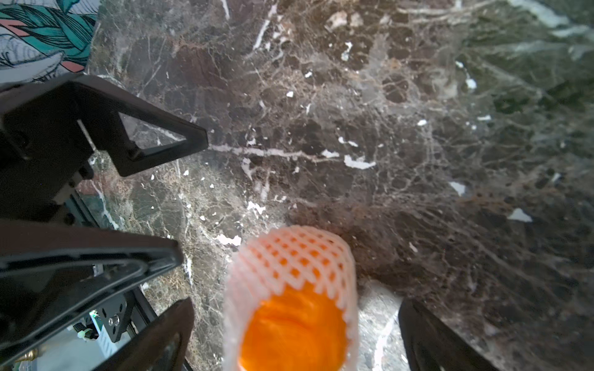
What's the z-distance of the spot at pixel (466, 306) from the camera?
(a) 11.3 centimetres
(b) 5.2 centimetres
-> a
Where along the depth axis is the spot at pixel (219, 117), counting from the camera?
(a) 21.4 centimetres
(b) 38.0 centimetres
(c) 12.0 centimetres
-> a
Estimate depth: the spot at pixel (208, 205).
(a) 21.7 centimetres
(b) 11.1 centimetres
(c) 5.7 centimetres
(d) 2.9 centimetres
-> a
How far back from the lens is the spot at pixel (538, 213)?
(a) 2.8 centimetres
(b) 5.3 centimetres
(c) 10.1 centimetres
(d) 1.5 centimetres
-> c
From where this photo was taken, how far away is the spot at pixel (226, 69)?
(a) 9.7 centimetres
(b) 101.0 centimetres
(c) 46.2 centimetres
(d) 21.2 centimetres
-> d
